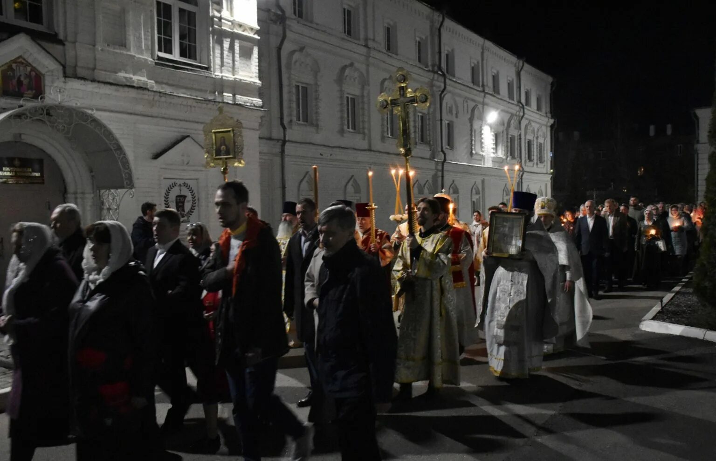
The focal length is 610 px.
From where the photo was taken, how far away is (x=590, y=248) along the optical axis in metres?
13.1

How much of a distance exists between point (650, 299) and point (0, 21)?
42.6ft

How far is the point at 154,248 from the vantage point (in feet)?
16.6

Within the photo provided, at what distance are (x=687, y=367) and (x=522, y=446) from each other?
11.1ft

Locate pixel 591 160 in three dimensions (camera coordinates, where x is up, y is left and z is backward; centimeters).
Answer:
(770, -2559, -6719)

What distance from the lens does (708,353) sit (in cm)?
781

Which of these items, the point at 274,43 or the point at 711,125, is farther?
the point at 274,43

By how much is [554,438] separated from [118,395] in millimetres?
3408

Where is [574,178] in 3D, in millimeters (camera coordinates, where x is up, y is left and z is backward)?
(4860, -20295, -57656)

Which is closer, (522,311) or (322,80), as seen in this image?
(522,311)

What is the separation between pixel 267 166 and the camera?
17922mm

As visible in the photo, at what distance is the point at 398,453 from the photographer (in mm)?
4715

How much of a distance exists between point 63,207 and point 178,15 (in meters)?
9.24

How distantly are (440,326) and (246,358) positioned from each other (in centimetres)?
273

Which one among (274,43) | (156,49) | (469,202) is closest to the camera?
(156,49)

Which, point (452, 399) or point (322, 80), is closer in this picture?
point (452, 399)

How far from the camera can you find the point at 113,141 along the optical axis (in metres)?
10.5

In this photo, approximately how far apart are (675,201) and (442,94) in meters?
38.9

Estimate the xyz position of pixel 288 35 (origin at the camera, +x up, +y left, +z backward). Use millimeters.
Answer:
(5818, 2081, -18328)

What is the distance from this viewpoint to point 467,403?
5.98m

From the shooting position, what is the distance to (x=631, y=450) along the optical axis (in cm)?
472

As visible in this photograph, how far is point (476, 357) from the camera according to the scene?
7.95 m

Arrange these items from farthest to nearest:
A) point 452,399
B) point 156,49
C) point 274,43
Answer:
point 274,43
point 156,49
point 452,399
